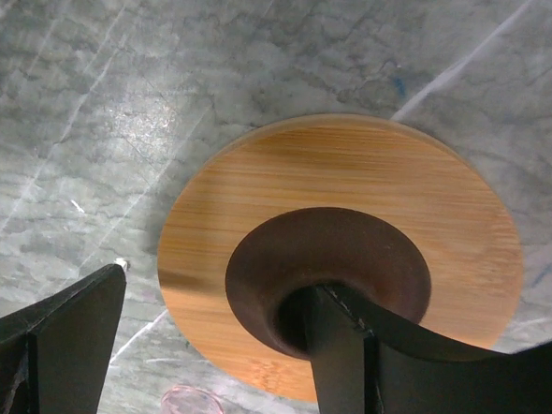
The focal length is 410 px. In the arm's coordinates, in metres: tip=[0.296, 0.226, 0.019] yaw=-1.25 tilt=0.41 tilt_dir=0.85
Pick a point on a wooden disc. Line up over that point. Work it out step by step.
Wooden disc: pixel (355, 163)
Spot straight below the gripper: (211, 274)
Error right in the picture ≈ 0.044 m
Error up in the picture ≈ 0.047 m
Picture right, in the arm's axes = (cos(yaw), sin(yaw)) = (cos(-1.25), sin(-1.25)) = (0.315, -0.949)
Picture up, in the arm's axes = (-sin(yaw), cos(yaw)) = (0.949, 0.315)
Move = error right × picture right + error up × picture up = 0.044 × (0.315, -0.949) + 0.047 × (0.949, 0.315) = (0.058, -0.027) m
Goal = tip + move = (0.296, 0.226) + (0.058, -0.027) = (0.354, 0.199) m
Length of the move = √(0.058² + (-0.027)²) = 0.064 m
Already lined up (within 0.02 m)? 0.064 ≥ 0.02, so no
